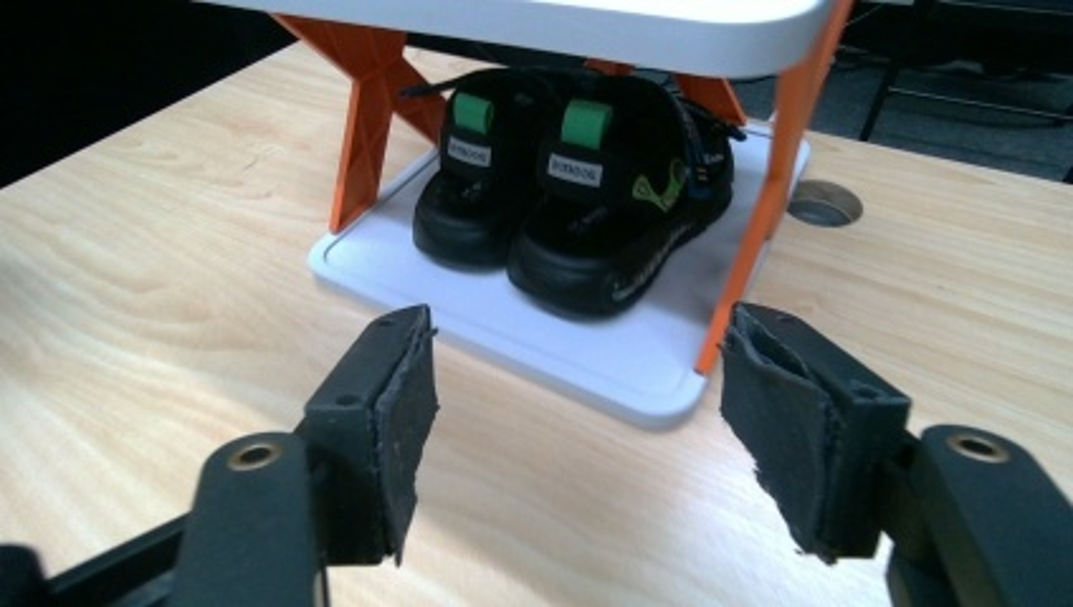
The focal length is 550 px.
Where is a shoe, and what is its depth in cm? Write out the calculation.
Pixel: (636, 168)
Opposite edges: (555, 307), (680, 99)
Apparent size = sqrt((680 - 555)^2 + (307 - 99)^2) = 243 px
Real size: about 11.7 cm
Distance = focal length * real size / apparent size = 550 * 11.7 / 243 = 26.5 cm
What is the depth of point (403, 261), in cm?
32.4
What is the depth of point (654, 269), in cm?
28.6
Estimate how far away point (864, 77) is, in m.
1.828
